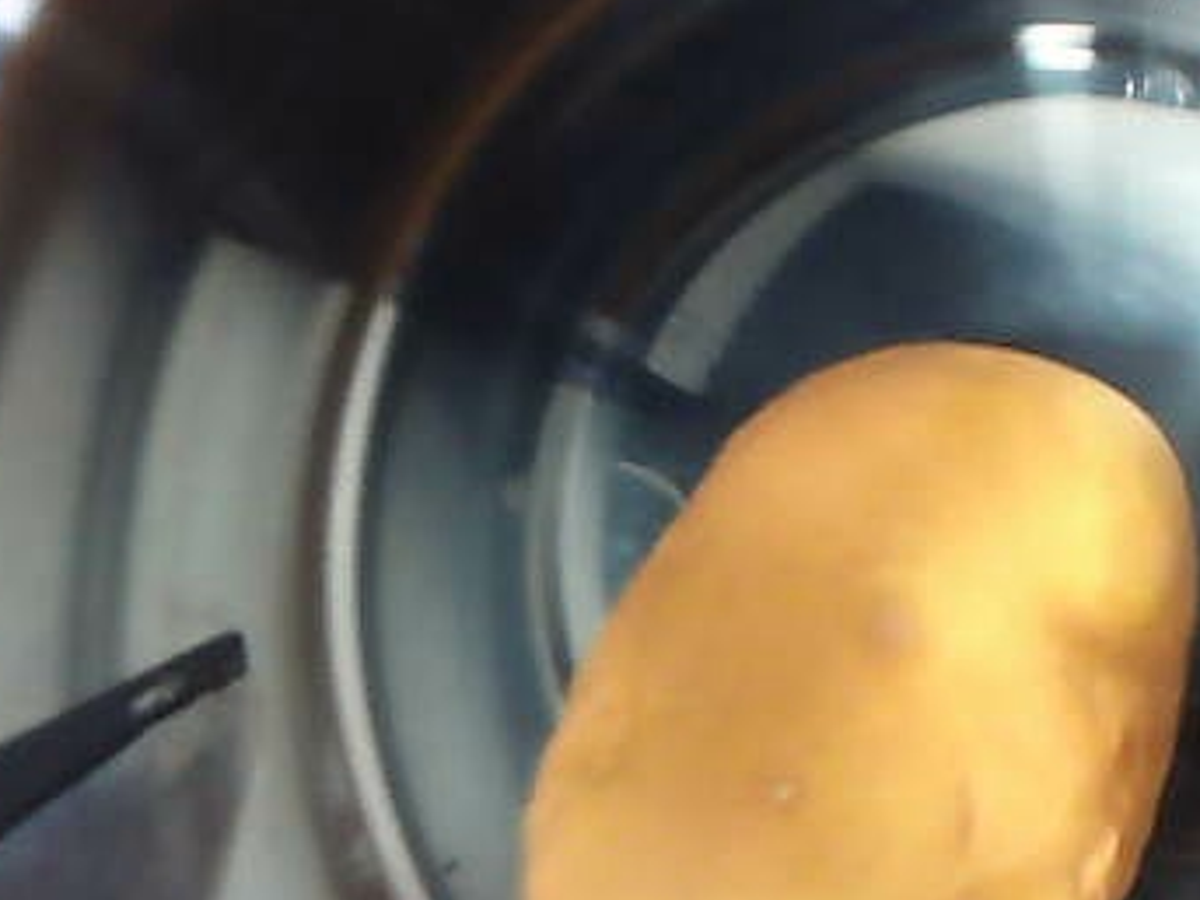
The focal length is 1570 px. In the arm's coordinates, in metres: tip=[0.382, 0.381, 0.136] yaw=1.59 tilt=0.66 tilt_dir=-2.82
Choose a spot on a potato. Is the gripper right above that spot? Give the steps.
Potato: pixel (876, 730)
Where the gripper would land: (828, 682)
Gap right in the picture ≈ 0.004 m
Gap up in the picture ≈ -0.004 m
Picture right, in the arm's axes = (cos(yaw), sin(yaw)) = (cos(1.59), sin(1.59)) = (-0.019, 1.000)
Picture up, in the arm's axes = (-sin(yaw), cos(yaw)) = (-1.000, -0.019)
Move = gap right × picture right + gap up × picture up = 0.004 × (-0.019, 1.000) + (-0.004) × (-1.000, -0.019) = (0.004, 0.004) m
Target = tip + move = (0.382, 0.381) + (0.004, 0.004) = (0.386, 0.385) m
Length of the move = √(0.004² + 0.004²) = 0.006 m
Lined up (within 0.02 m)? 0.006 < 0.02, so yes
